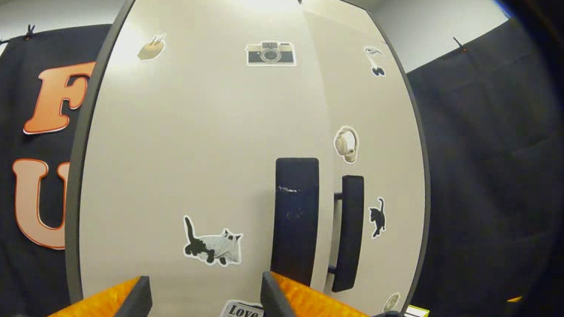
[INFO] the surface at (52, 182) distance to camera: 476 millimetres
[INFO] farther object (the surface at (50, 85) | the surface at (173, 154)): the surface at (50, 85)
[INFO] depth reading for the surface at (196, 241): 202 millimetres
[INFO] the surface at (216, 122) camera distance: 233 millimetres
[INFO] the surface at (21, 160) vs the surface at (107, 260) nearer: the surface at (107, 260)
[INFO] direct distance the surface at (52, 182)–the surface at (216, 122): 685 millimetres
